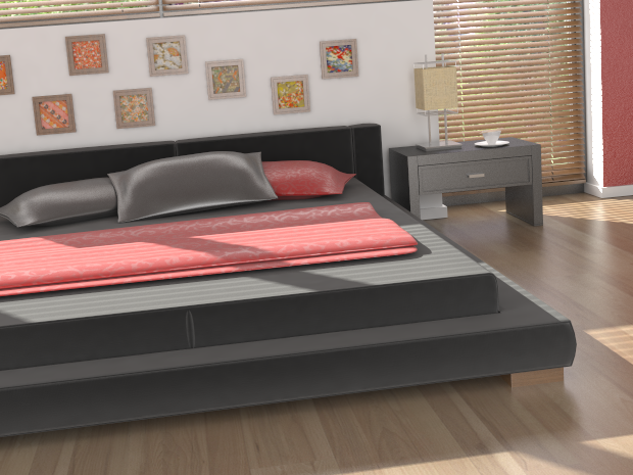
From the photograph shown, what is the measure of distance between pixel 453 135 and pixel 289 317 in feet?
9.54

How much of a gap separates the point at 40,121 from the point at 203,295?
234 centimetres

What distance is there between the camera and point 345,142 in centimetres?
472

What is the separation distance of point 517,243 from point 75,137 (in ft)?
7.58

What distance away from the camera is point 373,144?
15.6 ft

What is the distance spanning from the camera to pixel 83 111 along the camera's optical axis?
183 inches

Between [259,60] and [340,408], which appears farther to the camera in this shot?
[259,60]

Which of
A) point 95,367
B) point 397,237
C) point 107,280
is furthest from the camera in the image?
point 397,237

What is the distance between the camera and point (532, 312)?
2734mm

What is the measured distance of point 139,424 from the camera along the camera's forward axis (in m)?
2.59

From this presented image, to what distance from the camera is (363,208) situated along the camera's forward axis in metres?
3.67

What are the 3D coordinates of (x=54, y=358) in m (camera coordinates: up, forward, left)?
(-0.34, 2.57, 0.74)

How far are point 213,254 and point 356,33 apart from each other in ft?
7.26

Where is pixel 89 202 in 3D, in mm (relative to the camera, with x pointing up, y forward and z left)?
(155, 4019, 1014)

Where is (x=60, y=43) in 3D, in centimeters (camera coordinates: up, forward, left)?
(99, 457, 131)

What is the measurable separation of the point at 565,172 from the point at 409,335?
3172 millimetres

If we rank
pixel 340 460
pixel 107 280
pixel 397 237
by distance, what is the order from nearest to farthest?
pixel 340 460 → pixel 107 280 → pixel 397 237

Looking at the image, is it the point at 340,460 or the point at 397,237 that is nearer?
the point at 340,460

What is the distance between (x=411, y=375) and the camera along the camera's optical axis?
8.48 feet

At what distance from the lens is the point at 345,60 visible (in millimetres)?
4819

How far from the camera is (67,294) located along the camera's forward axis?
9.25 feet

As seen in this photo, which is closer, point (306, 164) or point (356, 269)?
point (356, 269)

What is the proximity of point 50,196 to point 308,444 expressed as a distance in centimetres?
211
